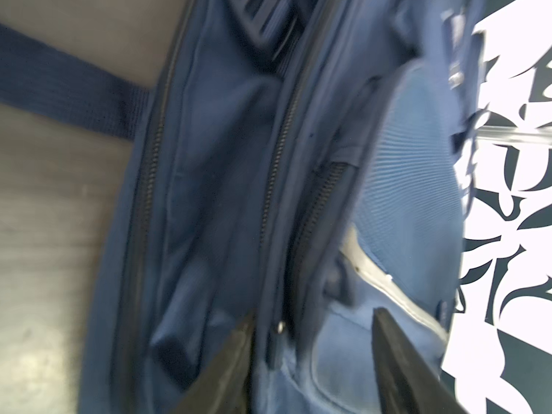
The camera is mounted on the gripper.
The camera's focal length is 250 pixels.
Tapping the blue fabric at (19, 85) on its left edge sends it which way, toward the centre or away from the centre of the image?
Toward the centre.
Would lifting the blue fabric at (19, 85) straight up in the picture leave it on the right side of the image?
No.
